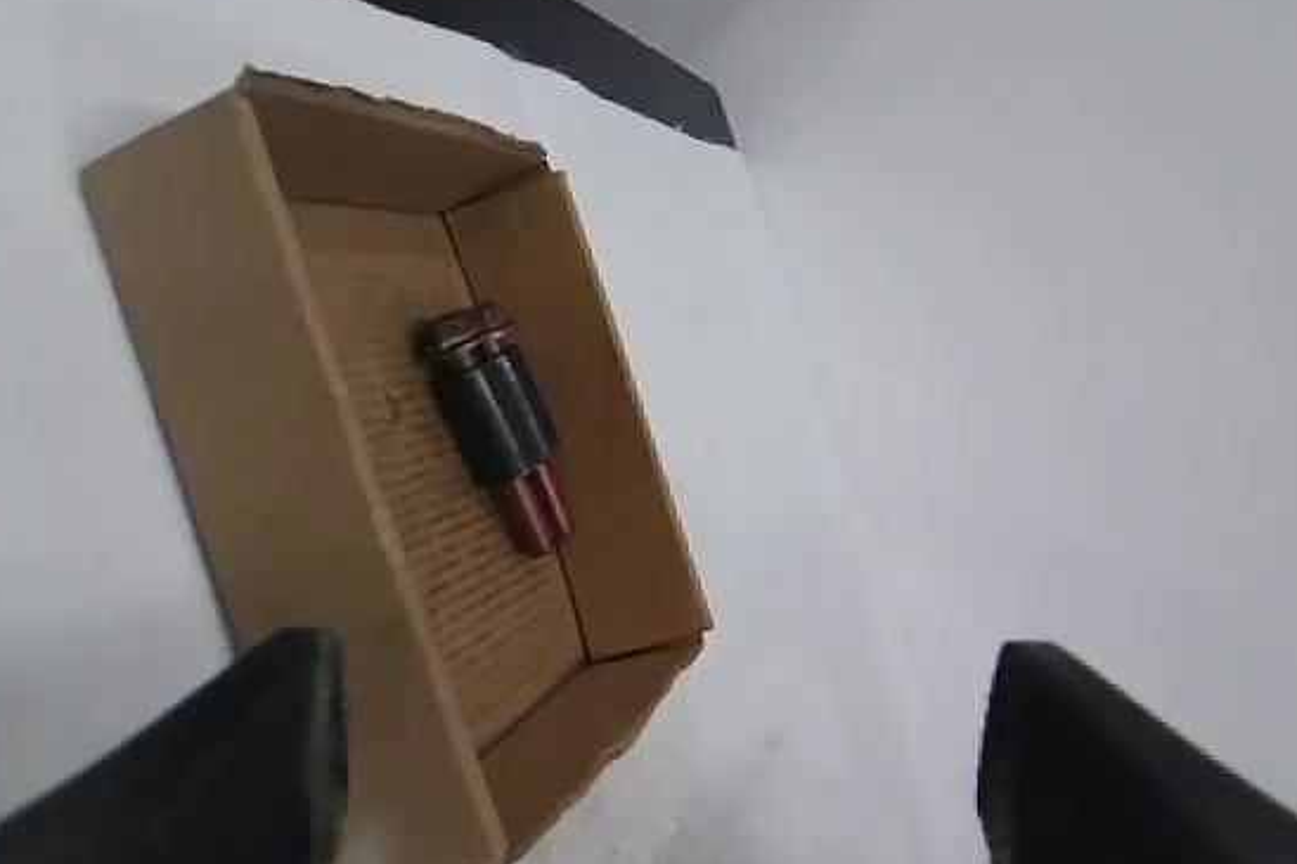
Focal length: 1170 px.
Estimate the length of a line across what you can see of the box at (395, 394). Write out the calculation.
Physical size ≈ 16.3 cm
Opposite edges: (288, 75), (542, 834)
Size in pixels = √((542 - 288)² + (834 - 75)²) = 800 px
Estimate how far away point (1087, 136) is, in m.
0.749
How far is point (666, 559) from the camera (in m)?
0.351
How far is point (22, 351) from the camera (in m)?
0.207
